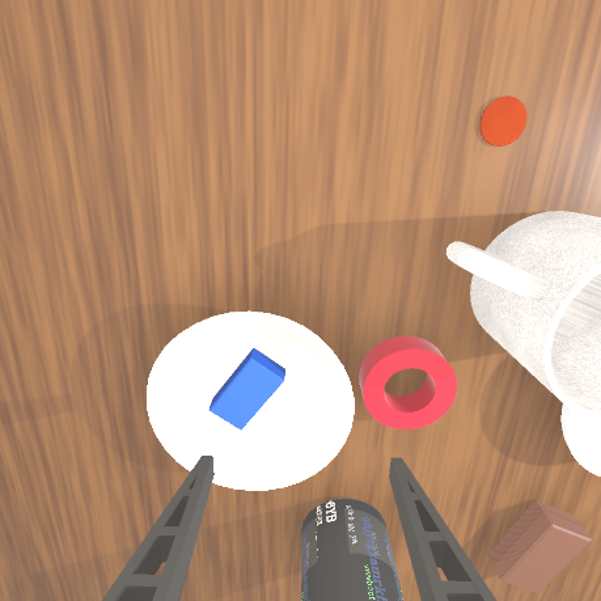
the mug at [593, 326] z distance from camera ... 244 millimetres
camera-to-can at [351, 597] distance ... 227 millimetres
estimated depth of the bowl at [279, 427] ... 273 millimetres
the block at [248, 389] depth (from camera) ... 247 millimetres
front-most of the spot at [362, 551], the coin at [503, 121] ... The coin at [503, 121]
